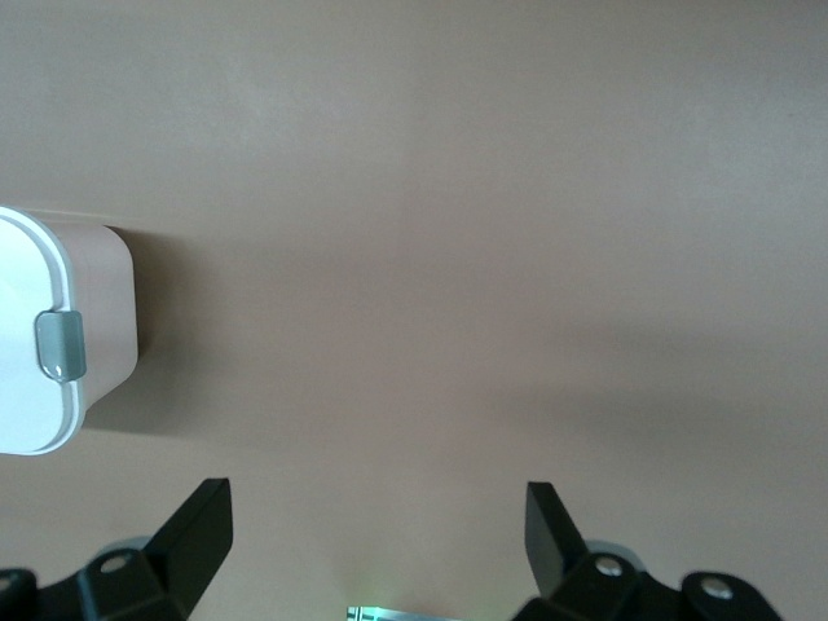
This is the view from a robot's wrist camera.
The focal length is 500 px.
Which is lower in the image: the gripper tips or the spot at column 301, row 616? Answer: the spot at column 301, row 616
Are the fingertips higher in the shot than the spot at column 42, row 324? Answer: no
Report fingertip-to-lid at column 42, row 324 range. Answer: 16.2 inches
